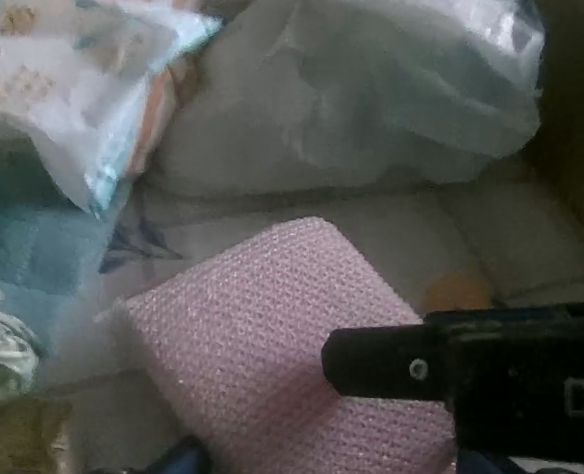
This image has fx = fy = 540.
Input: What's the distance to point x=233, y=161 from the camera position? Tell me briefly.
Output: Looks like 9.4 inches.
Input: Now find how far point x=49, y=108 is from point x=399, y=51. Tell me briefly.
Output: roughly 5.7 inches
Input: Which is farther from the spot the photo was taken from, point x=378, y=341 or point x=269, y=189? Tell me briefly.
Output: Point x=269, y=189, it's more distant.
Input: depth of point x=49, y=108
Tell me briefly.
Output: The camera is 7.0 inches from point x=49, y=108.
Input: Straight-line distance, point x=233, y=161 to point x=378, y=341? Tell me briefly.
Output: It comes to 5.4 inches.
